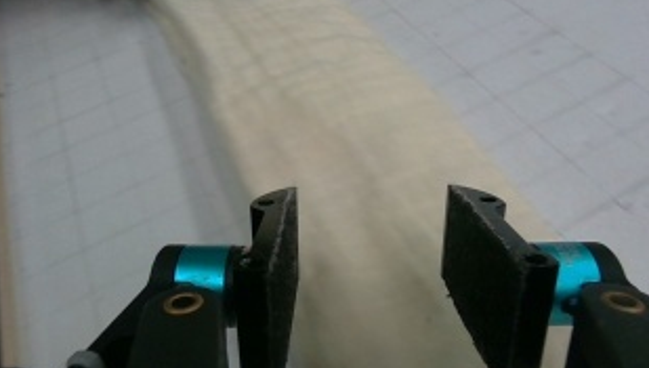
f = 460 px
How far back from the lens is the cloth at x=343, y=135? 18.2 centimeters
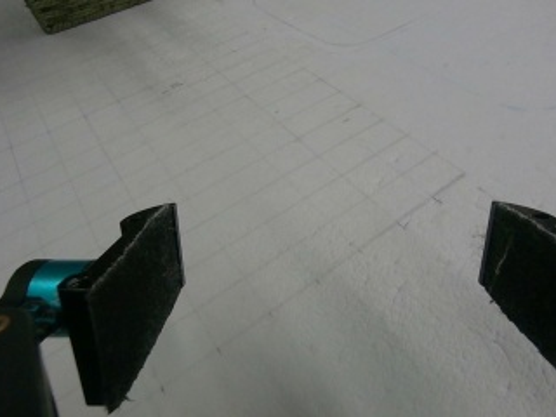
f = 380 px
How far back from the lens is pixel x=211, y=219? 18.7 centimeters
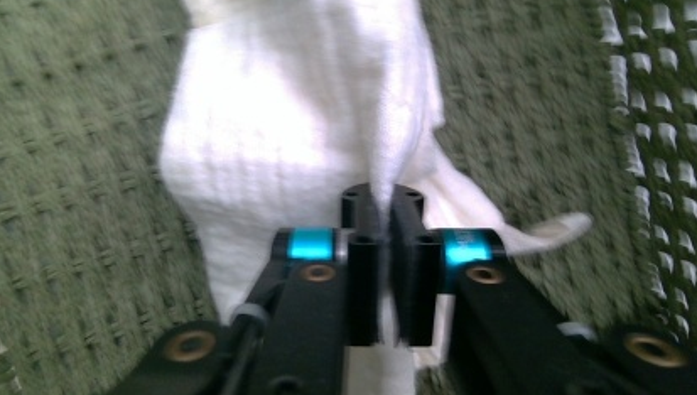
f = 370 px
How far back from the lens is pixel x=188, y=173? 10.8 centimeters
